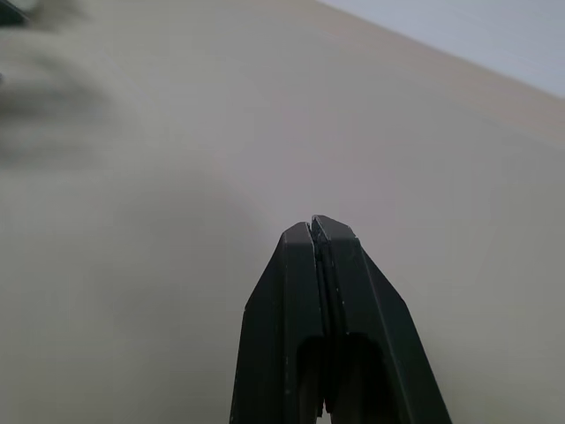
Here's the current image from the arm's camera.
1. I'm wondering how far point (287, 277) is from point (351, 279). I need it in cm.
It comes to 1.2 cm.
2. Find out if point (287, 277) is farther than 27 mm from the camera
yes
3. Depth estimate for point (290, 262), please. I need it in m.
Maybe 0.070 m.
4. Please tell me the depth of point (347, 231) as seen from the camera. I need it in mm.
It's roughly 78 mm from the lens.
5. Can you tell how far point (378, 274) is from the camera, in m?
The camera is 0.069 m from point (378, 274).
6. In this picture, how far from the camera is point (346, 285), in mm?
Point (346, 285) sits about 64 mm away.
